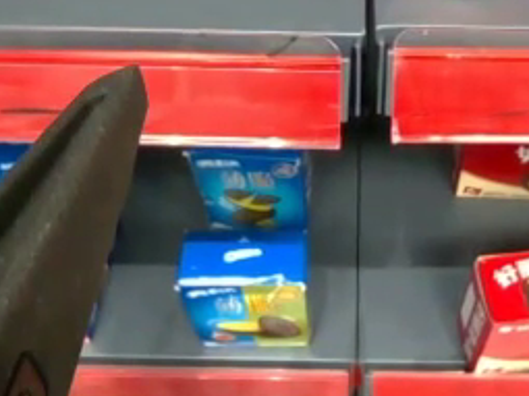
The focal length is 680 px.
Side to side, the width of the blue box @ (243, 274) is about 93 millimetres.
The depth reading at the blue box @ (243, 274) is 489 millimetres.
